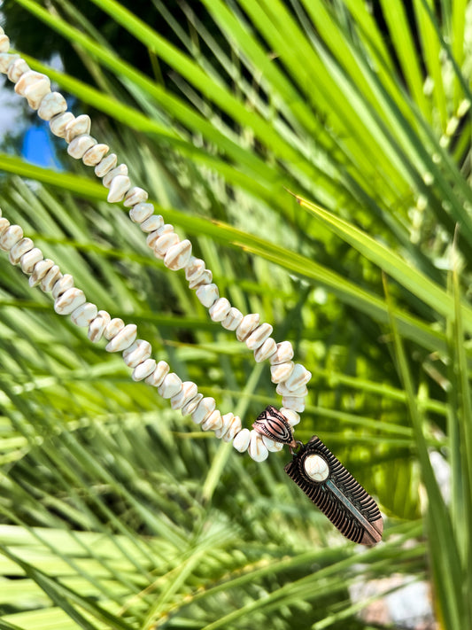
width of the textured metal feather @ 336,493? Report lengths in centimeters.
1.5 cm
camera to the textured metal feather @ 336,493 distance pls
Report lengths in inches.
13.1 in
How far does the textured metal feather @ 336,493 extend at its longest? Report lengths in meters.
0.040 m
